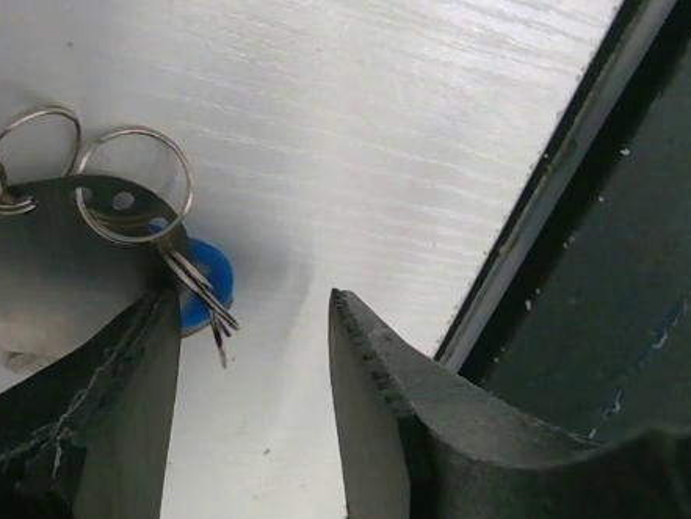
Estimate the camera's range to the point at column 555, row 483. 45 millimeters
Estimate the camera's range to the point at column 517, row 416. 83 millimeters
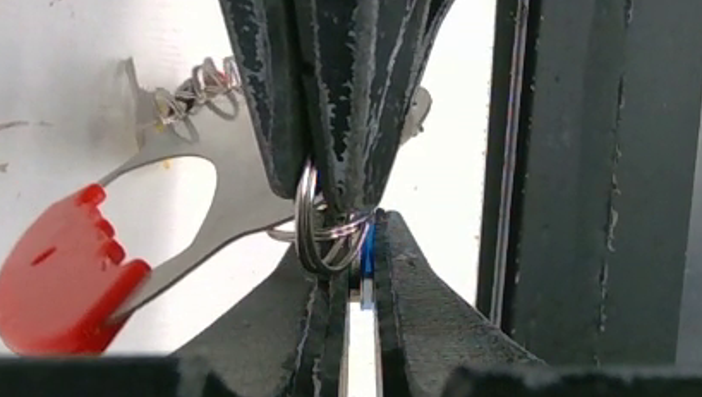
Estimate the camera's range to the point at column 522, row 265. 420 millimeters
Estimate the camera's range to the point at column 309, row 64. 86 millimeters
